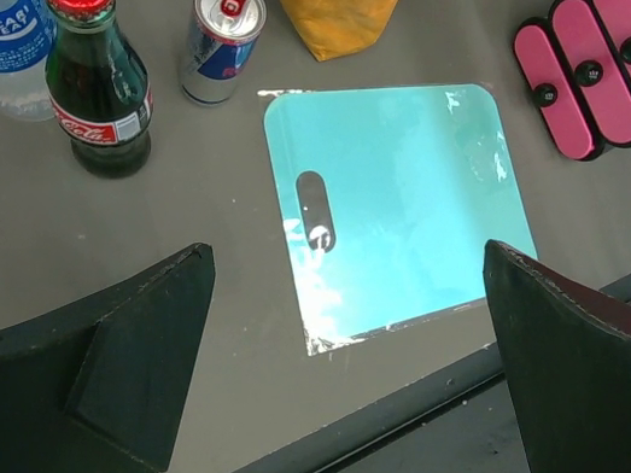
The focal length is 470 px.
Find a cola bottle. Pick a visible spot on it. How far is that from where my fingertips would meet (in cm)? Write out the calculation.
Where the fingertips would meet: at (346, 252), depth ≈ 14.9 cm
Cola bottle: at (97, 70), depth ≈ 24.4 cm
Ahead = object depth - fingertip depth = 24.4 - 14.9 = 9.5 cm
Right of the fingertips ≈ -13.0 cm
Down from the fingertips ≈ -8.2 cm
Distance = sqrt(ahead^2 + right^2 + down^2) = sqrt(9.5^2 + (-13.0)^2 + (-8.2)^2) = 18.1 cm
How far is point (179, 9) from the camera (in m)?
0.464
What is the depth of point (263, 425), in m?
0.415
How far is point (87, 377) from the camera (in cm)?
7.9
